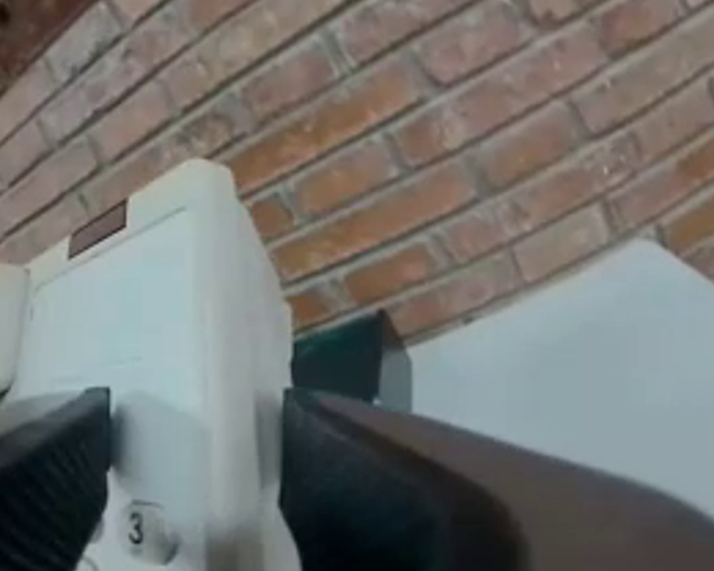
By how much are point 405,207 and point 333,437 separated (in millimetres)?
395

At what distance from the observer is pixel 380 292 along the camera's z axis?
50.8cm

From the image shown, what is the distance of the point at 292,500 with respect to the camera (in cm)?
10.1

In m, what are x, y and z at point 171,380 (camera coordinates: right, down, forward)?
(-0.044, 0.025, 0.098)

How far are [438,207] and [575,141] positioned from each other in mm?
163

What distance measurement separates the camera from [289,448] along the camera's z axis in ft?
0.336

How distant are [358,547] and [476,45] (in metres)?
0.436

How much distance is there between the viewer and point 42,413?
0.071m

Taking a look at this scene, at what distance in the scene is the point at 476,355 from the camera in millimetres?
477

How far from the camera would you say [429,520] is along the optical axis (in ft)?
0.223

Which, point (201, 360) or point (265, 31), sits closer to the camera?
point (201, 360)

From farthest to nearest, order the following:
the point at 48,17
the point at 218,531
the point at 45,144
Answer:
1. the point at 45,144
2. the point at 48,17
3. the point at 218,531

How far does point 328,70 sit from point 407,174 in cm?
13.7

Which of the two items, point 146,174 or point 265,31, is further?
point 146,174

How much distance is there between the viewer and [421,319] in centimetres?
52.6

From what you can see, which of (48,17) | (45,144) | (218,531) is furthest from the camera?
(45,144)

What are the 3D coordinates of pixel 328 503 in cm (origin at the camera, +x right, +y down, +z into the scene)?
(-0.4, 4.7, 9.0)

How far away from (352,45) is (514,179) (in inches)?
8.66

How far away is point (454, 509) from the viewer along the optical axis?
6.5 cm

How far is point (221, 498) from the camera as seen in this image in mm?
89

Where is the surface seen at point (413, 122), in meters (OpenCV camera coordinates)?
(0.064, -0.162, 0.422)

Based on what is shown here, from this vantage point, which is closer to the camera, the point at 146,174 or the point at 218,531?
the point at 218,531

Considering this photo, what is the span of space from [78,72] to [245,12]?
223 mm
